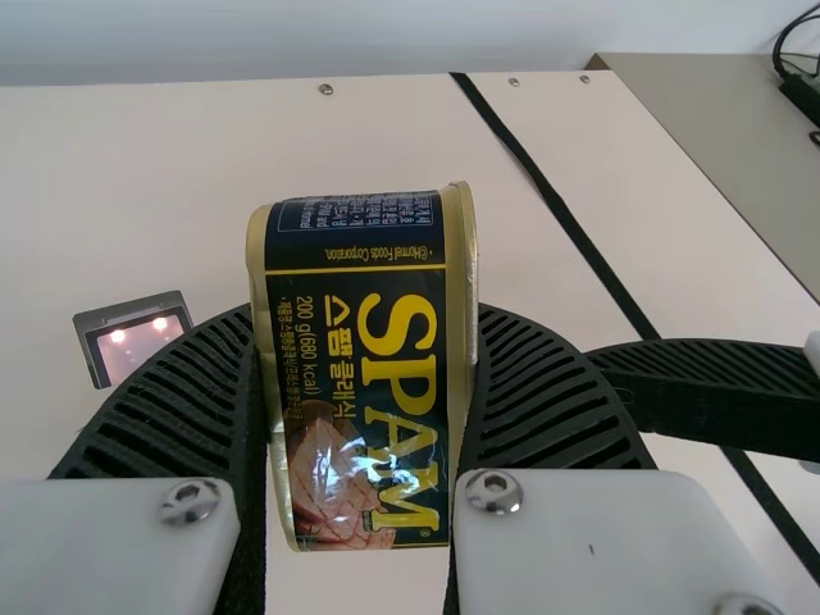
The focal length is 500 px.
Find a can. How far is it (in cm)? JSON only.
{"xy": [365, 288], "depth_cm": 10.7}
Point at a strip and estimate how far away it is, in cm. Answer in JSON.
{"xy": [778, 513], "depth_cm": 40.3}
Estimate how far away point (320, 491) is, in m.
0.116
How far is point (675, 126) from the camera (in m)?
0.699
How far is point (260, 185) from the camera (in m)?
0.390
